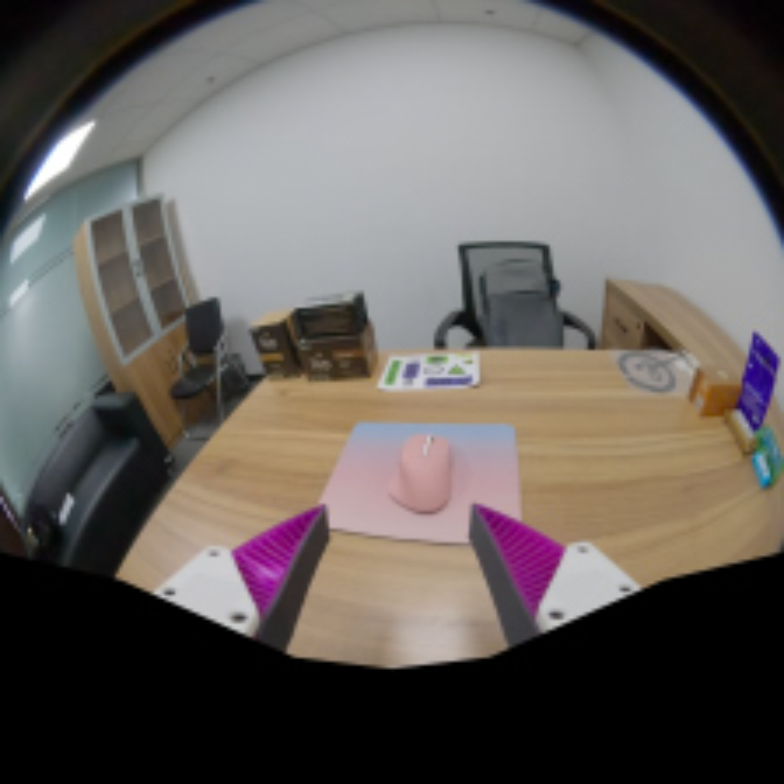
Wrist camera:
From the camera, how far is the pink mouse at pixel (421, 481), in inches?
14.3
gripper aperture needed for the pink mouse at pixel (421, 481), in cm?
6.6
